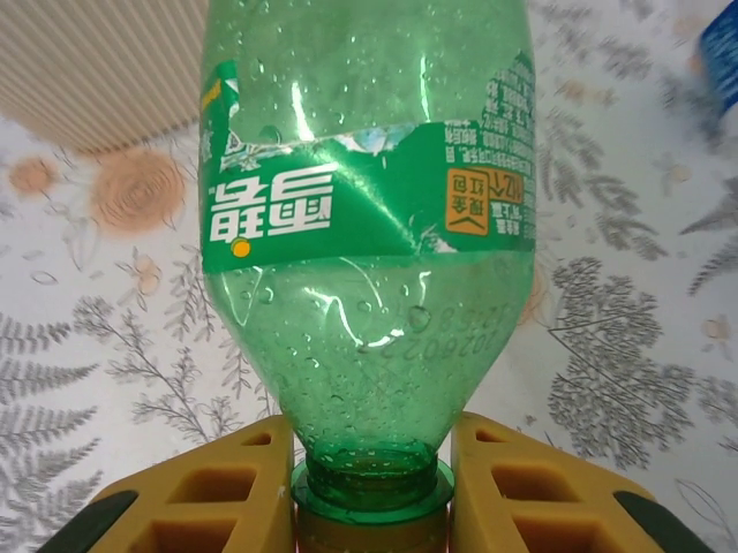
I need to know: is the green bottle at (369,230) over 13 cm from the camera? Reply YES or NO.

NO

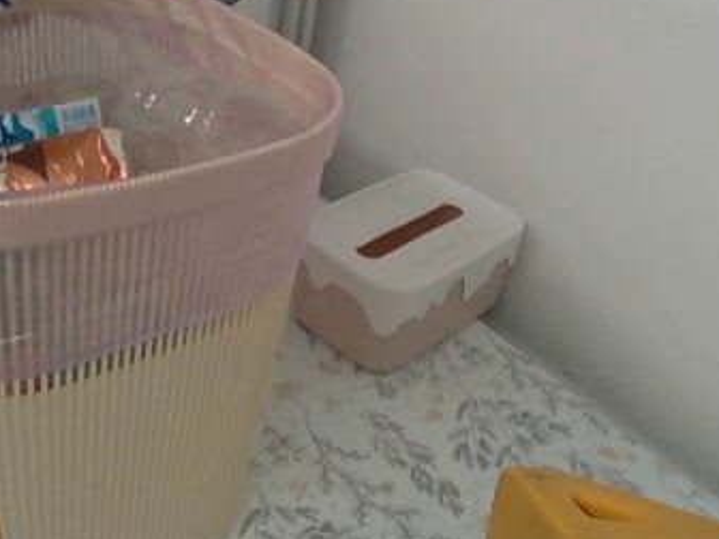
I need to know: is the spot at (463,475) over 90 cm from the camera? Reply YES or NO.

NO

